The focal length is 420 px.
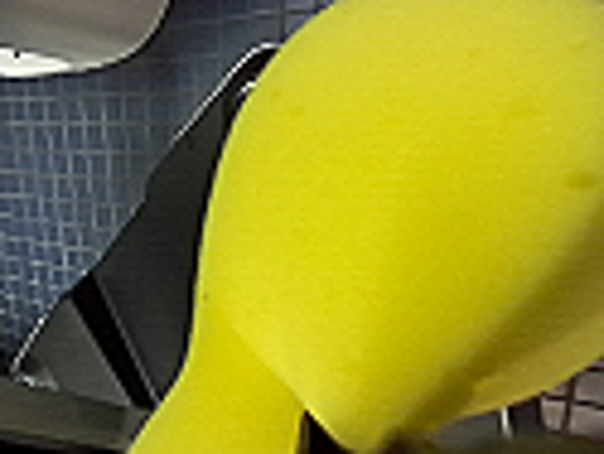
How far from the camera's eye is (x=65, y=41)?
0.624 m

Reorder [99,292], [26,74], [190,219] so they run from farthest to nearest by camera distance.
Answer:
[26,74] → [99,292] → [190,219]

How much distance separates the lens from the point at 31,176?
90.6 cm

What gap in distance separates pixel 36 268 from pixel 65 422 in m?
0.836

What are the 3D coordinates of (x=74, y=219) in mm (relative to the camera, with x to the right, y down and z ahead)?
(-495, -16, 882)

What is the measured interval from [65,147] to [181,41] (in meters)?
0.361

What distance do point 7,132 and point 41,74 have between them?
0.600 ft

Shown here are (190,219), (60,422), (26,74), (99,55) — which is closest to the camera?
(60,422)

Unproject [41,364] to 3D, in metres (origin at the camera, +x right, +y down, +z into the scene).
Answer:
(-0.372, 0.197, 0.571)

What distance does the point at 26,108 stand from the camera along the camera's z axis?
861mm

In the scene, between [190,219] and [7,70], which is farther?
[7,70]

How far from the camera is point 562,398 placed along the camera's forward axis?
60.9 cm

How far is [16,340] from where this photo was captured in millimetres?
1074

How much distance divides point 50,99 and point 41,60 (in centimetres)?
7.8

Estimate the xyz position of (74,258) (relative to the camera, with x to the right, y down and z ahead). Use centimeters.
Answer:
(-51.1, 7.1, 91.0)

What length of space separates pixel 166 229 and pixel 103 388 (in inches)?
9.04

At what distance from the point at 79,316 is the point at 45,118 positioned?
1.769ft

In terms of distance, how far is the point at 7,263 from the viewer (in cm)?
101.3

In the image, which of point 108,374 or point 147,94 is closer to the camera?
point 108,374

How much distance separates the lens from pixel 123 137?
782mm

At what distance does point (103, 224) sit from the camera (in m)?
0.852

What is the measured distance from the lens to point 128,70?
744mm

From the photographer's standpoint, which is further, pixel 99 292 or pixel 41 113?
pixel 41 113
